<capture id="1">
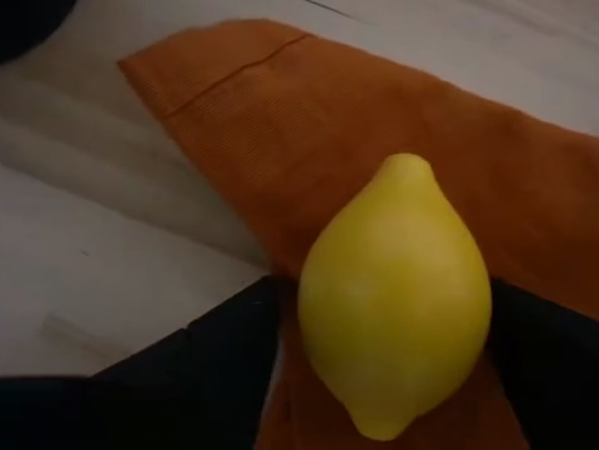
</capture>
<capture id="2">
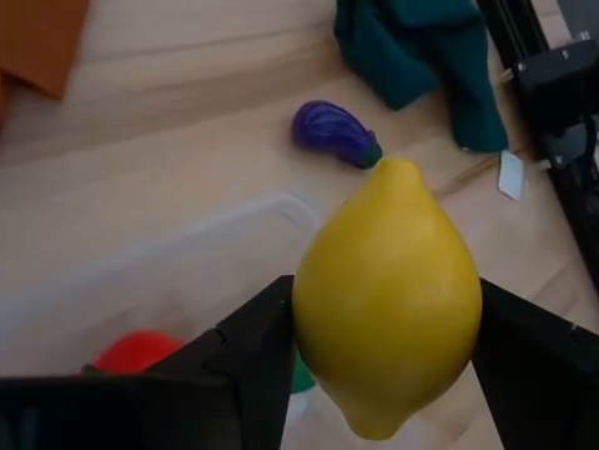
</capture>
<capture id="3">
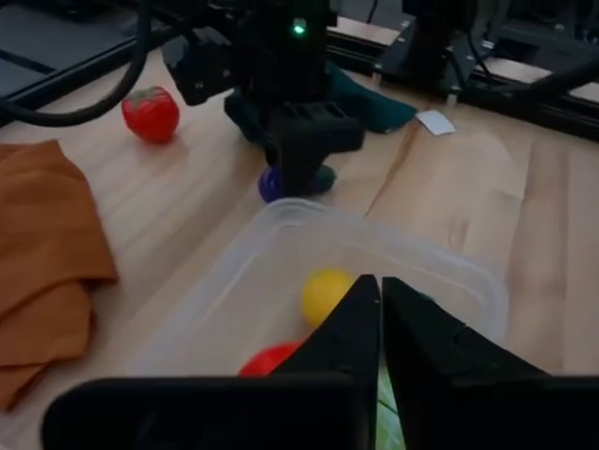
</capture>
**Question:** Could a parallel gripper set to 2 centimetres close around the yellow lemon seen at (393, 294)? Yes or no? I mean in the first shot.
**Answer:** no

